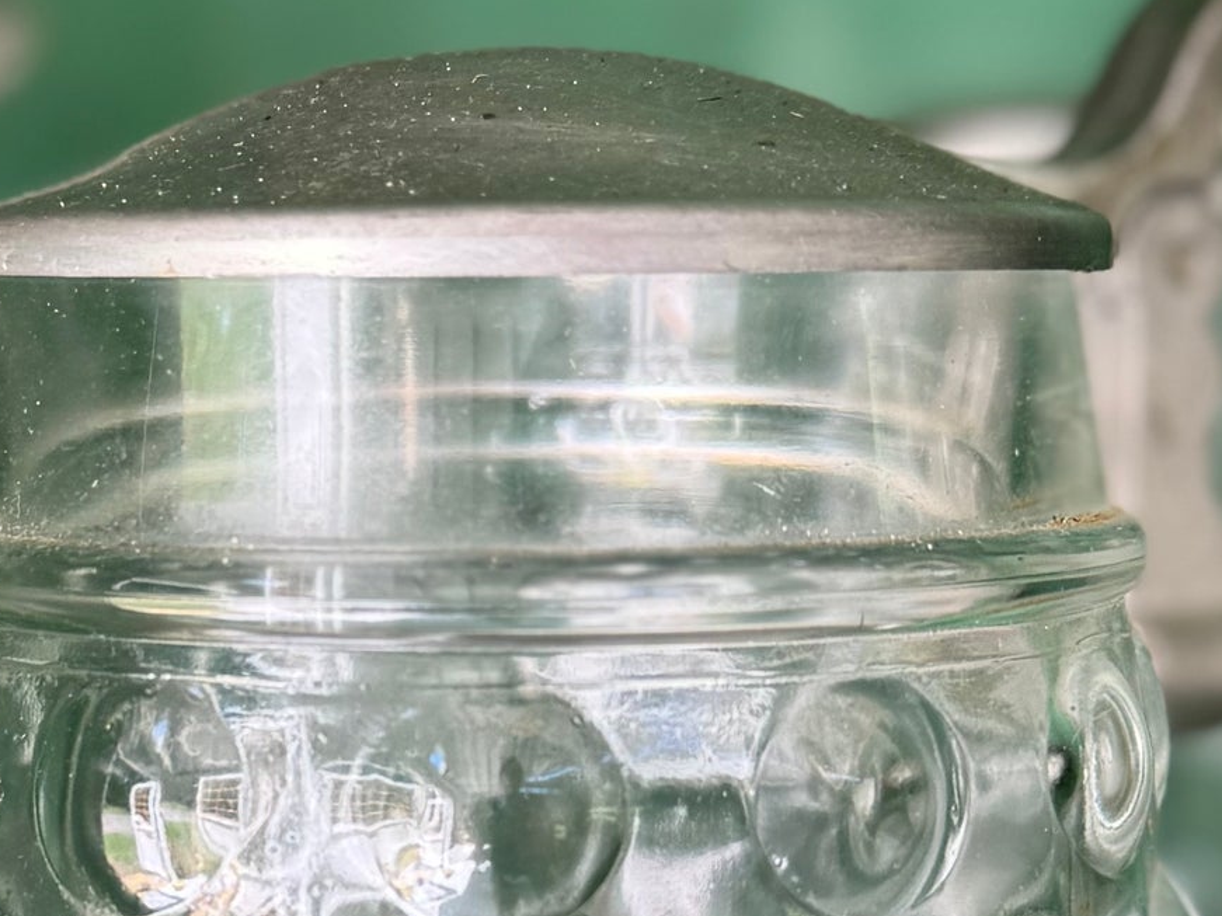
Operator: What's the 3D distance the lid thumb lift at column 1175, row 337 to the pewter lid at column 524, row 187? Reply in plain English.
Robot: Close to 47 mm.
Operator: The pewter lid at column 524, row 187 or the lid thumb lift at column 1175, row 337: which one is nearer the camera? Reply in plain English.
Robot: It's the pewter lid.
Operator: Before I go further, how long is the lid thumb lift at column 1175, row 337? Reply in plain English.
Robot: I'd put the lid thumb lift at column 1175, row 337 at 33 mm.
